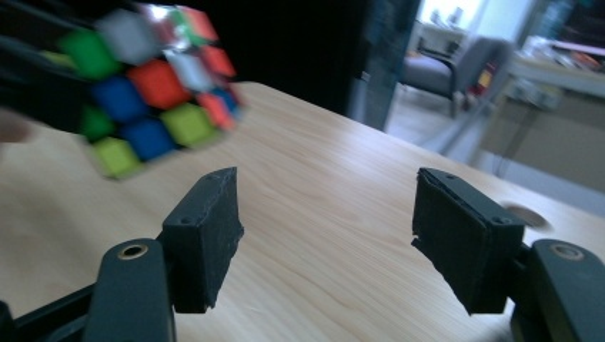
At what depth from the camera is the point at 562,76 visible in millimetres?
1169

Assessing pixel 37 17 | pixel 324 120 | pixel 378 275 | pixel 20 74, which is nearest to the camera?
pixel 20 74

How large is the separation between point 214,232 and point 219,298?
153 millimetres

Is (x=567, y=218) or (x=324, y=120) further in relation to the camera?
(x=324, y=120)

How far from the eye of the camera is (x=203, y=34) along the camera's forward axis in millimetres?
142

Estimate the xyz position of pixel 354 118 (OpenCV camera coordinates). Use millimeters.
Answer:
(300, -293, 1759)

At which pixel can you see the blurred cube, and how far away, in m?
(147,93), 0.121 m

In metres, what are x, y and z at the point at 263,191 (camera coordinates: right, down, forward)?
(-0.040, 0.022, 0.323)

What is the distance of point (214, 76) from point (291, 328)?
157 mm

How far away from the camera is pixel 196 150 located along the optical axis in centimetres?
37.9

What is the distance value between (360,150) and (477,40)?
10.264 ft

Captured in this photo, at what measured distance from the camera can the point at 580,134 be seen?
1.188 m

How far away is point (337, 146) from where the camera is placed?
45.1 centimetres

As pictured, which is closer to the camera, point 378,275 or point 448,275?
point 448,275

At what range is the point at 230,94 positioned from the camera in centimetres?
14.7

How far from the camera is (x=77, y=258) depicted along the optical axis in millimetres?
218

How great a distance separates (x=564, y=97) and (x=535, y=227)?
1184 millimetres

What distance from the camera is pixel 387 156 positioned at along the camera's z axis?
0.447 metres
